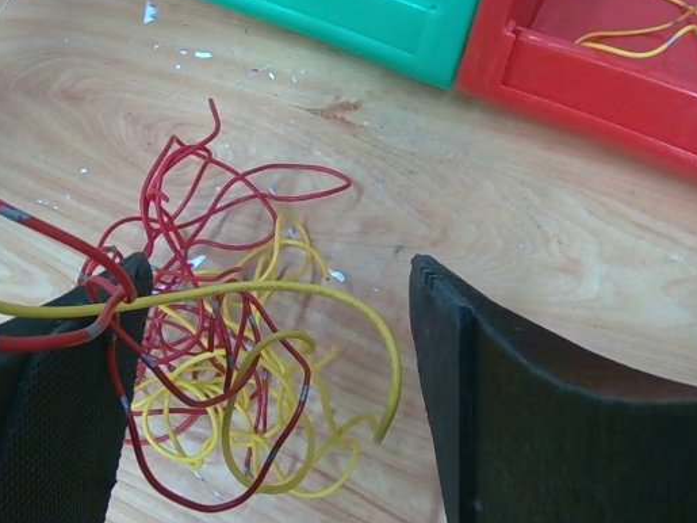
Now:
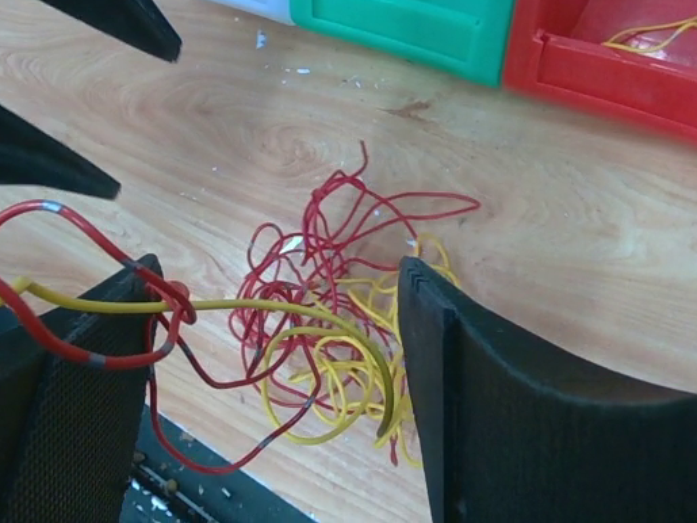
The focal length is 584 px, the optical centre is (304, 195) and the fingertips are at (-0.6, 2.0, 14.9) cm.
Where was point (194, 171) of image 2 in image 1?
[57, 172]
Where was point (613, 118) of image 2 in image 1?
[586, 134]
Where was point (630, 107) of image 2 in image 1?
[609, 122]
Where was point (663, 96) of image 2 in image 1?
[653, 111]
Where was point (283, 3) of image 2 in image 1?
out of view
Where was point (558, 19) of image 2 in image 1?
[520, 13]
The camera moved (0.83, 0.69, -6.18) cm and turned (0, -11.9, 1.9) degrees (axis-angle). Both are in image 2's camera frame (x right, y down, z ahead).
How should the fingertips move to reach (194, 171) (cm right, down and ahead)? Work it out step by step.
Match in image 1: (57, 172)
Lens distortion: small
Without the rotation = (57, 172) rotated by (0, 11.9, -1.9) degrees = (190, 179)
Disparity in y = 179 - 171 = 8 px, too small to triangulate
Depth by eye ≈ 36.0 cm
Right of the camera = (x - centre x) * depth / focal length = (194 - 304) * 36.0 / 584 = -6.8 cm
Down from the camera = (y - centre y) * depth / focal length = (171 - 195) * 36.0 / 584 = -1.5 cm
Offset = (right, down, depth) - fingertips = (-6.8, -1.5, 36.0) - (-0.6, 2.0, 14.9) = (-6.2, -3.5, 21.1) cm
If I closed now, would that point be between the fingertips? no
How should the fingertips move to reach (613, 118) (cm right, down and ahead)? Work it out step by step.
Match in image 1: (586, 134)
Lens distortion: small
Without the rotation = (586, 134) rotated by (0, 11.9, -1.9) degrees = (752, 113)
Disparity in x = 752 - 613 = 139 px
Pixels from centre = 752 - 304 = 448 px
Depth = (focal length * move right - pixels from centre * move ahead) / disparity = (584 * 0.83 - 448 * (-6.18)) / 139 = (484.72 - (-2768.64)) / 139 = 3253.36 / 139 = 23.4 cm
Right of the camera ≈ 12.5 cm
Down from the camera ≈ -3.1 cm
Offset = (right, down, depth) - fingertips = (12.5, -3.1, 23.4) - (-0.6, 2.0, 14.9) = (13.1, -5.1, 8.5) cm
If I closed now, would that point be between the fingertips? no
